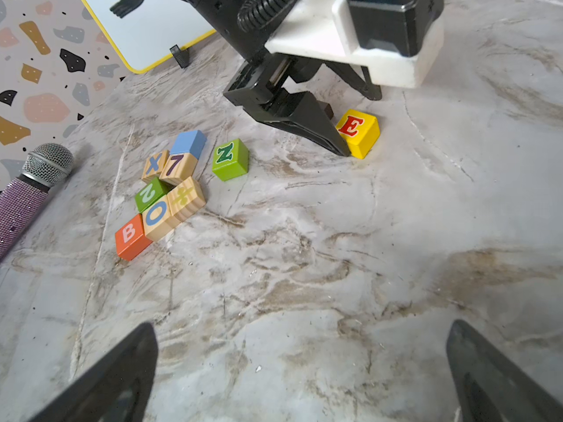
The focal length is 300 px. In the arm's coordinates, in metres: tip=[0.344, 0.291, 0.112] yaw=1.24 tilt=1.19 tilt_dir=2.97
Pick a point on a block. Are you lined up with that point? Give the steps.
Block: at (357, 127)
Where the gripper would land, going straight down: (367, 377)
Offset right in the image ≈ 0.018 m (as if seen from straight overhead; perspective puts the point's pixel left of the landing spot)
Offset up in the image ≈ 0.153 m
Image right, in the arm's axes = (cos(yaw), sin(yaw)) = (cos(1.24), sin(1.24)) = (0.325, 0.946)
Image up, in the arm's axes = (-sin(yaw), cos(yaw)) = (-0.946, 0.325)
Move = offset right * image right + offset up * image up = 0.018 * (0.325, 0.946) + 0.153 * (-0.946, 0.325) = (-0.139, 0.067) m
Goal = tip + move = (0.344, 0.291) + (-0.139, 0.067) = (0.205, 0.358) m
Length of the move = sqrt((-0.139)^2 + 0.067^2) = 0.154 m
Lined up (within 0.02 m)? 0.154 >= 0.02, so no
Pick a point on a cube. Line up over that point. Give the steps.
Cube: at (131, 240)
Where the gripper would land, going straight down: (367, 377)
Offset right in the image ≈ -0.203 m
Offset up in the image ≈ 0.104 m
Image right, in the arm's axes = (cos(yaw), sin(yaw)) = (cos(1.24), sin(1.24)) = (0.325, 0.946)
Image up, in the arm's axes = (-sin(yaw), cos(yaw)) = (-0.946, 0.325)
Move = offset right * image right + offset up * image up = -0.203 * (0.325, 0.946) + 0.104 * (-0.946, 0.325) = (-0.164, -0.158) m
Goal = tip + move = (0.344, 0.291) + (-0.164, -0.158) = (0.180, 0.133) m
Length of the move = sqrt((-0.164)^2 + (-0.158)^2) = 0.228 m
Already lined up (within 0.02 m)? 0.228 >= 0.02, so no
